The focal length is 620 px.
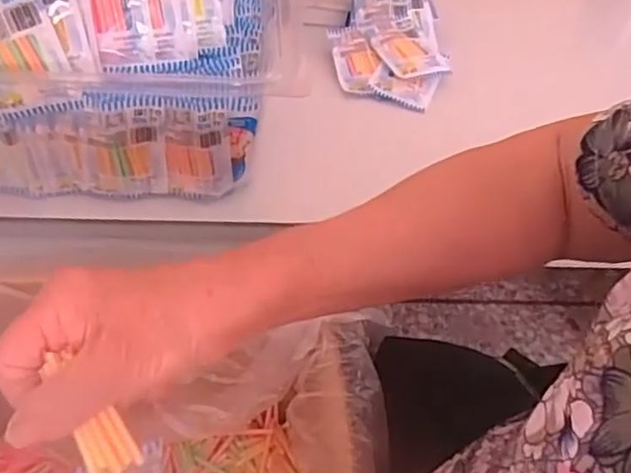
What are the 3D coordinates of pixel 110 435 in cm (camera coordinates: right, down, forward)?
(-9.0, 8.6, 26.9)

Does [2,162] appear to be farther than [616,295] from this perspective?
Yes

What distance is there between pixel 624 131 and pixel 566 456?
157mm

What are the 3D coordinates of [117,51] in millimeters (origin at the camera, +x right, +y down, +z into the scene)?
(-145, -135, 436)

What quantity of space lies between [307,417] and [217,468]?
0.160 m

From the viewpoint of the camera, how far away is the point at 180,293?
272mm

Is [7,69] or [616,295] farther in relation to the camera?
[7,69]

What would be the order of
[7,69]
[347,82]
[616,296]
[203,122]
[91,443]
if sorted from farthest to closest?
[347,82]
[203,122]
[7,69]
[616,296]
[91,443]

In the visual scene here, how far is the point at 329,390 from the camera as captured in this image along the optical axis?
1.247 feet

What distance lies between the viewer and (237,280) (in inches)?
11.20

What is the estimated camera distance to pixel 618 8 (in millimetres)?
1113

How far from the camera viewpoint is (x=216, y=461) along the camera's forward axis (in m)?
0.505

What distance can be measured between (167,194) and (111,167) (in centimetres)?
5.4

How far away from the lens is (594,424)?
0.251 metres

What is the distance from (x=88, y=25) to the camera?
1.329ft

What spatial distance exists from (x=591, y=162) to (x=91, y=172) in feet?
1.146

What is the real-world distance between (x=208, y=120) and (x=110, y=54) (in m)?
0.087

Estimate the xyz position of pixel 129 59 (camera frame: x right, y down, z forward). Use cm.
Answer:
(-13.8, -13.1, 44.1)

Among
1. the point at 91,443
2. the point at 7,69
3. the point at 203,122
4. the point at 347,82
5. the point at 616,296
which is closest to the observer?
the point at 91,443

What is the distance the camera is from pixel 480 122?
1119mm

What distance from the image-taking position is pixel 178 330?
27.1 cm

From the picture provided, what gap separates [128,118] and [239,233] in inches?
5.72

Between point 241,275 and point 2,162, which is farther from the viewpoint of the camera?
point 2,162
